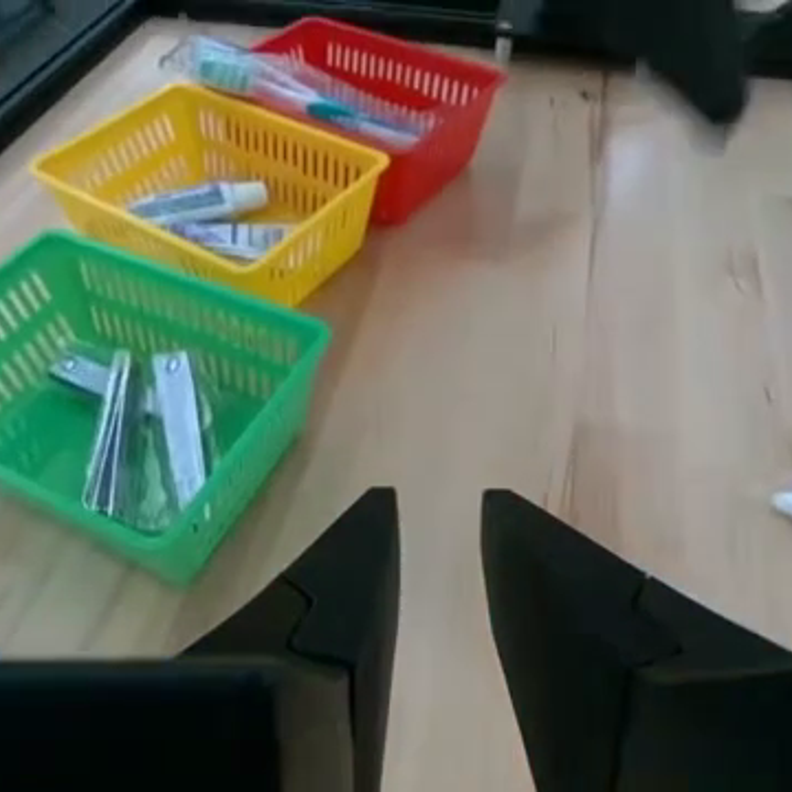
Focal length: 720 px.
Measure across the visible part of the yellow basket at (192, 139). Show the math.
Physical size ≈ 16.0 cm
Edge pixels: (79, 138), (361, 239)
Apparent size = sqrt((361 - 79)^2 + (239 - 138)^2) = 300 px
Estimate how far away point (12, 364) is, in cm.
31.9
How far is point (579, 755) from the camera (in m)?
0.069
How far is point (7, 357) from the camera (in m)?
0.316
